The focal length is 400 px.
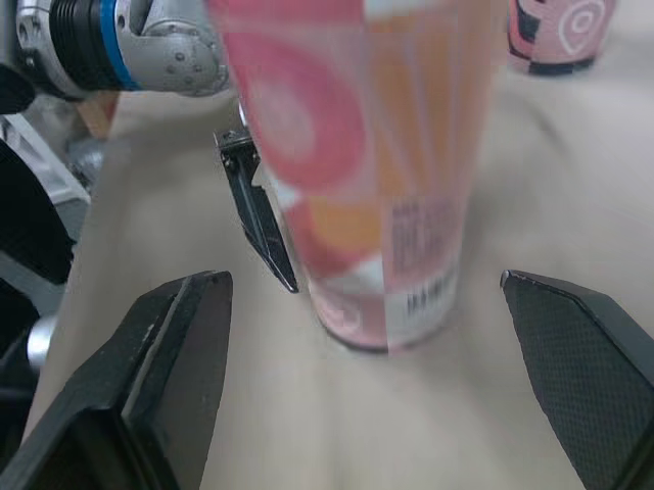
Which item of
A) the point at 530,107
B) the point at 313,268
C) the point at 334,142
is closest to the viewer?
the point at 334,142

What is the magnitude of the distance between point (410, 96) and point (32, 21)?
0.848ft

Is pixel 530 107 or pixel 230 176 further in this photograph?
pixel 530 107

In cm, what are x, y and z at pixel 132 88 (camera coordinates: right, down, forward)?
(-12.9, -10.5, 25.6)

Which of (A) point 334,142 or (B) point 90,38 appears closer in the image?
(A) point 334,142

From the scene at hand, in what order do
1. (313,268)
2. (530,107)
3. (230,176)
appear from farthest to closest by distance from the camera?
1. (530,107)
2. (230,176)
3. (313,268)

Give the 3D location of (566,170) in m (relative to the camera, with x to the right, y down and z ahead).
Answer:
(0.121, -0.040, 0.201)

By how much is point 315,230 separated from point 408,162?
0.034m

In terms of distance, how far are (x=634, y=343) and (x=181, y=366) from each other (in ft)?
0.240

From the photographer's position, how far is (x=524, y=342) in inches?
3.60

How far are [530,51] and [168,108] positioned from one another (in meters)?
0.263

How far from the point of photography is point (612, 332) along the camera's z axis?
66 millimetres

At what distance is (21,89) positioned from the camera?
248mm

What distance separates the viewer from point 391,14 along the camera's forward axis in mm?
69

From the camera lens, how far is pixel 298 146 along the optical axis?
0.305 feet

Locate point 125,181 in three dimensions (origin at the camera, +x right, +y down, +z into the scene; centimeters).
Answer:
(-13.4, -4.4, 25.8)

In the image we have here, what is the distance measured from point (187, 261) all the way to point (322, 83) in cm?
15.0

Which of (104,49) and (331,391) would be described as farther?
(104,49)

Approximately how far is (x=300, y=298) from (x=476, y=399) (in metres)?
0.082

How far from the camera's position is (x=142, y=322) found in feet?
0.222

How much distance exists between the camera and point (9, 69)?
239 millimetres

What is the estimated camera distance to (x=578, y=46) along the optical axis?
0.247 m

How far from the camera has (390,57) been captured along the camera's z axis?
2.92 inches
